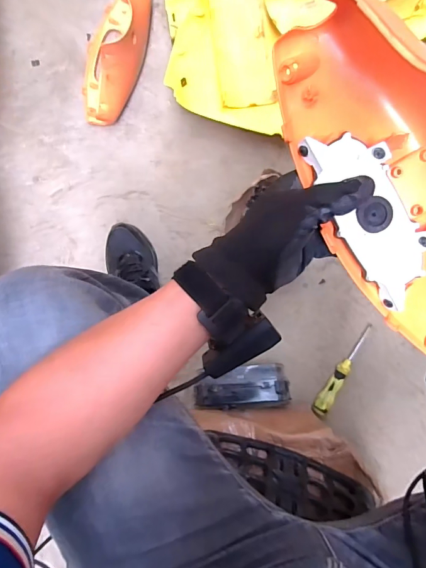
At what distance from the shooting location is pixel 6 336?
301mm

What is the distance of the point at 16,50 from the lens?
2.645 ft

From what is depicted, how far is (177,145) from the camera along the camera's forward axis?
0.80 metres

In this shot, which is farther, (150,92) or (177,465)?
(150,92)

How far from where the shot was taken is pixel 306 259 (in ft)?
1.10

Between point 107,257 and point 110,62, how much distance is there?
1.217 feet

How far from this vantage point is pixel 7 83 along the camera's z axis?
2.630 feet

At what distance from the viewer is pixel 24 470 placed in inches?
9.22

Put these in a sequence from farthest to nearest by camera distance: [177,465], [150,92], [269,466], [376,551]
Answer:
[150,92], [269,466], [376,551], [177,465]

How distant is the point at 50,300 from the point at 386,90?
31.5cm

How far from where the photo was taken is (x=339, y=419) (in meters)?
0.77

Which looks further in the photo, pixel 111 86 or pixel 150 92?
pixel 150 92

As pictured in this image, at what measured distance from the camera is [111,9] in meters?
0.79

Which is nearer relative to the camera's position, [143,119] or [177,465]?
[177,465]

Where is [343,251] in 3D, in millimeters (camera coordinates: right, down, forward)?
(109, -27, 312)

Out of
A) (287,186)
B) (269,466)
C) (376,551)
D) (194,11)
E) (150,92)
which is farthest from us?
(150,92)

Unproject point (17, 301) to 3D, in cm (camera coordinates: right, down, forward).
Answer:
(-15.8, 1.4, 30.8)

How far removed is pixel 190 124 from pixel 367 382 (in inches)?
25.72

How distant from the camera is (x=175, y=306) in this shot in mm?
283

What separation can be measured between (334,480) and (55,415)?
19.66 inches

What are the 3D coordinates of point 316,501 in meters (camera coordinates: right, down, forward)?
(0.147, 0.308, 0.537)

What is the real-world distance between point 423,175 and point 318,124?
9.6cm

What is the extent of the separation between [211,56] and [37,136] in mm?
407
